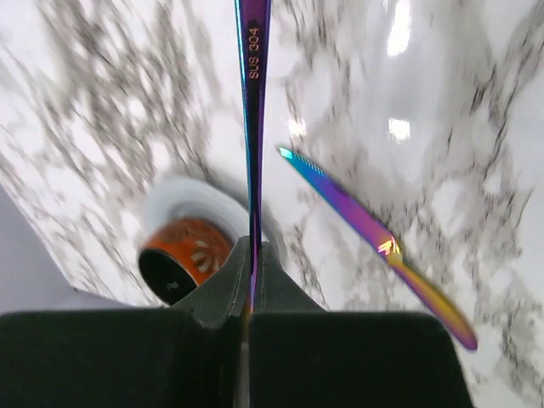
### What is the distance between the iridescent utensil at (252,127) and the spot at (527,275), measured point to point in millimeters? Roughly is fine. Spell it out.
two hundred seventeen millimetres

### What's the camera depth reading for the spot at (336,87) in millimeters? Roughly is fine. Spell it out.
two hundred five millimetres

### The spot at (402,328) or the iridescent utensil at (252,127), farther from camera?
the iridescent utensil at (252,127)

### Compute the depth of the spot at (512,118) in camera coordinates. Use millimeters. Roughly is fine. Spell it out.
one hundred seventy-two millimetres

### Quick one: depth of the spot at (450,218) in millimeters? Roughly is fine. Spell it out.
two hundred fifteen millimetres

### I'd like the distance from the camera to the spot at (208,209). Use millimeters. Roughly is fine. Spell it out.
two hundred ninety-three millimetres

